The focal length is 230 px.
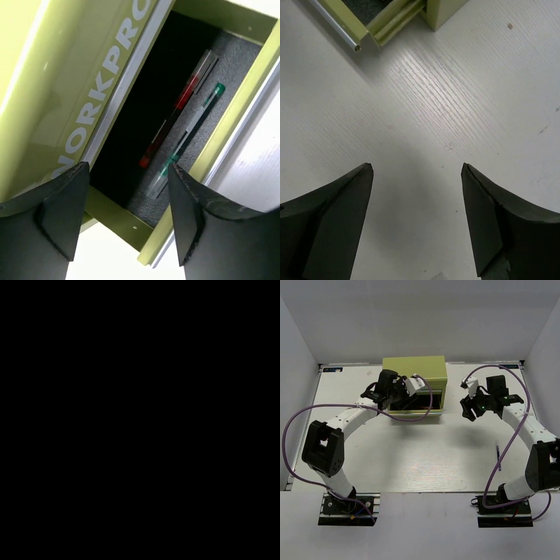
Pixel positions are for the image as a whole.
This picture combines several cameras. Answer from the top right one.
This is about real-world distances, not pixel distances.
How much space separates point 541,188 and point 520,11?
8.29 inches

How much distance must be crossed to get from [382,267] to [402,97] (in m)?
0.209

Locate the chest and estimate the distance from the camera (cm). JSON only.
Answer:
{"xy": [440, 10], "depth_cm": 21.4}

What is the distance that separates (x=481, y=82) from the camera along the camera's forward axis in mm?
264

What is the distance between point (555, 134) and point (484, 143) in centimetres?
8.8

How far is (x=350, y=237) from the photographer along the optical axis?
110 millimetres

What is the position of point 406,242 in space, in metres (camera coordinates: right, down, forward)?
(-0.017, 0.127, 0.278)

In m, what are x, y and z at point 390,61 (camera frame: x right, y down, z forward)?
(-0.033, -0.089, 0.262)

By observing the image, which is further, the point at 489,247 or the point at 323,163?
the point at 323,163

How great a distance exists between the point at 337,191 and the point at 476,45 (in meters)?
0.232

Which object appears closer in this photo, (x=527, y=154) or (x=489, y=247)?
(x=489, y=247)

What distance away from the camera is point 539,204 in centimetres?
27.7

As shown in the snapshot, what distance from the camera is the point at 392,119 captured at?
267 millimetres

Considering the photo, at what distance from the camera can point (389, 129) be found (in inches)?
10.53

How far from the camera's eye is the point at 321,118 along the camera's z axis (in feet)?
0.872

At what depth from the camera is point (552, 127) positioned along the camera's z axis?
26.9 cm

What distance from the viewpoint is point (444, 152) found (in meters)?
0.270

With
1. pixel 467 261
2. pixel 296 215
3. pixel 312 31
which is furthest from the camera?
pixel 467 261
